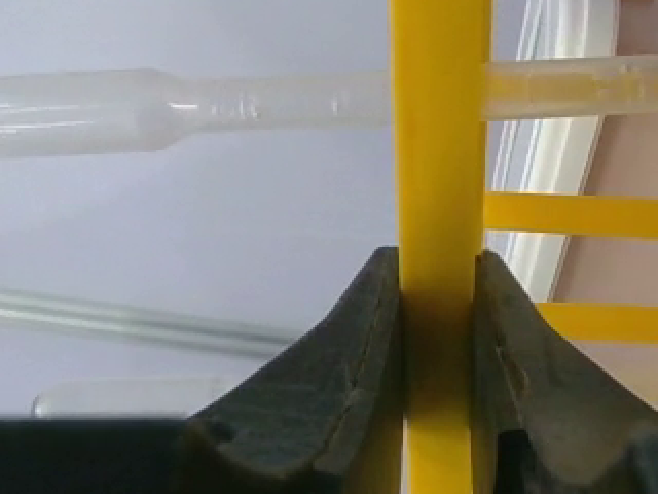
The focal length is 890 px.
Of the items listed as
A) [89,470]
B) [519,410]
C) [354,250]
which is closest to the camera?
[89,470]

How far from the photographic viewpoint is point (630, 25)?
1.010ft

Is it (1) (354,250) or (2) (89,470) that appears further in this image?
(1) (354,250)

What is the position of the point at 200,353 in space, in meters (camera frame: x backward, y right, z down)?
(-1.087, -0.146, 0.122)

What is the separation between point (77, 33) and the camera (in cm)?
75.3

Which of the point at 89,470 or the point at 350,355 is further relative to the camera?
the point at 350,355

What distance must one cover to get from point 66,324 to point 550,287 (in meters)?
0.842

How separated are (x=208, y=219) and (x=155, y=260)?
11.2cm

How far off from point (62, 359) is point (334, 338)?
3.428 ft

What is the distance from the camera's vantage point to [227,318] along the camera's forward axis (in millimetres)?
1073

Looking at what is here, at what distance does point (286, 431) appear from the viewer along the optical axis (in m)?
0.078

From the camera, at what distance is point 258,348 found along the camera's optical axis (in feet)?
3.540

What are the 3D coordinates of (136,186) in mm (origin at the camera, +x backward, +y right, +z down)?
(-905, -186, -62)

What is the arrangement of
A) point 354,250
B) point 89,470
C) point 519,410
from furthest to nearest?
1. point 354,250
2. point 519,410
3. point 89,470

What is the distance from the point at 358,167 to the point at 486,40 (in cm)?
71.9

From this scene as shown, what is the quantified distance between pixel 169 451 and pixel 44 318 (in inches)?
44.38

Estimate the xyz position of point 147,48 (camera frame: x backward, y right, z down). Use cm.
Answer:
(-74.9, -14.9, -16.5)

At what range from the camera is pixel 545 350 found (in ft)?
0.320

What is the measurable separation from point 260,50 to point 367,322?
64.1cm

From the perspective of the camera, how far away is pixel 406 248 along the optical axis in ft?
0.383

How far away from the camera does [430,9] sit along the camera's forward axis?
96mm

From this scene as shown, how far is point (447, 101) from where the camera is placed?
103mm
